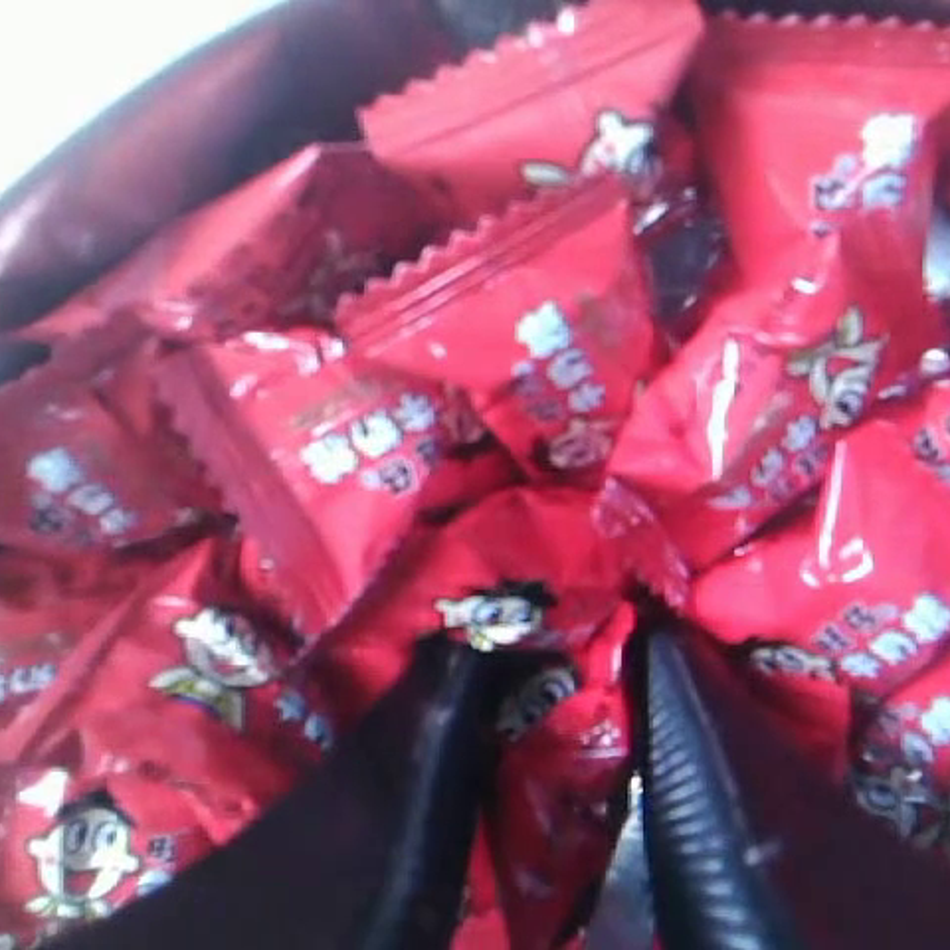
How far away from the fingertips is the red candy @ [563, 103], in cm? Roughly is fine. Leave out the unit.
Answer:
7
